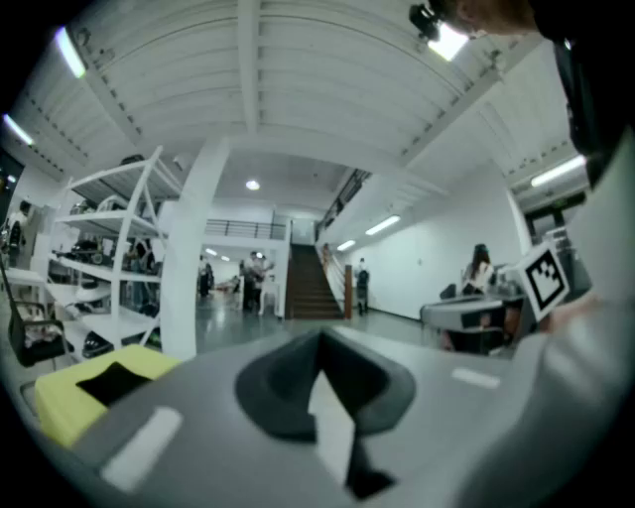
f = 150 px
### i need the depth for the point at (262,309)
10.2 feet

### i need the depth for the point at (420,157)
4.9 feet

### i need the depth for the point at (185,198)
3.5 feet

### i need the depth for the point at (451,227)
7.0 feet

